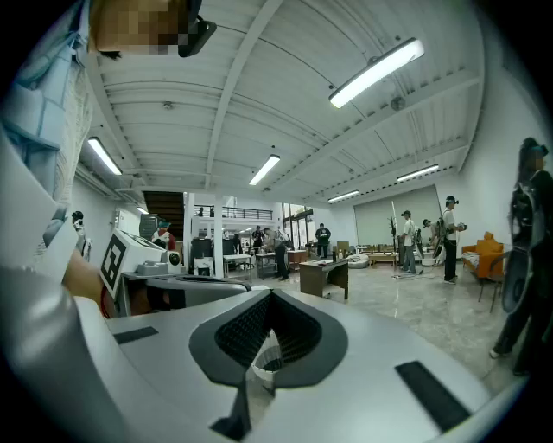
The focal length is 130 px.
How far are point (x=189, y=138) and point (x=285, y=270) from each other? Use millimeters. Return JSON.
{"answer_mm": 3898}
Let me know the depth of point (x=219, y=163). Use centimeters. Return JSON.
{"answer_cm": 262.6}
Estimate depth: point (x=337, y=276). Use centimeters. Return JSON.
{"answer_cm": 219.0}
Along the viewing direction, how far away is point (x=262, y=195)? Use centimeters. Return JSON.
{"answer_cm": 440.4}
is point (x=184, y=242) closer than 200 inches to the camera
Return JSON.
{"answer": true}
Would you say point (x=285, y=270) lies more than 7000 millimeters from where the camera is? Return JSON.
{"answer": false}
